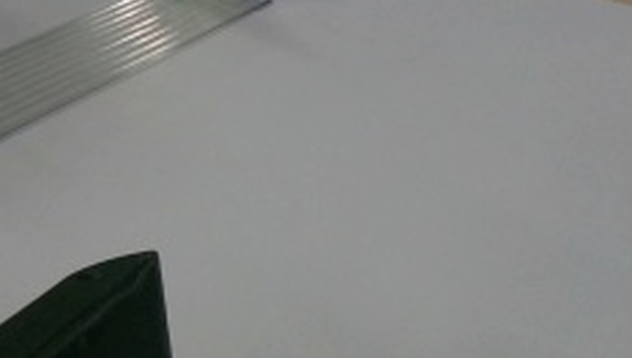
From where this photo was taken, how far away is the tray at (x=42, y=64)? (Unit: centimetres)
~41.8 centimeters
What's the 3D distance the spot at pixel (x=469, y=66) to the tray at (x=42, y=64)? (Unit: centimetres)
~27.2 centimeters
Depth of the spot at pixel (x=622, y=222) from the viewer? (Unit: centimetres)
~25.3 centimeters
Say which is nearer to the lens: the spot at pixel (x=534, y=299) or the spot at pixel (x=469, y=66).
The spot at pixel (x=534, y=299)
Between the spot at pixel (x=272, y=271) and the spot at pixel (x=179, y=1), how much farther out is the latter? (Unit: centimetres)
~20.3 centimeters
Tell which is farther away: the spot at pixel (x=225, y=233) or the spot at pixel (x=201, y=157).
The spot at pixel (x=201, y=157)
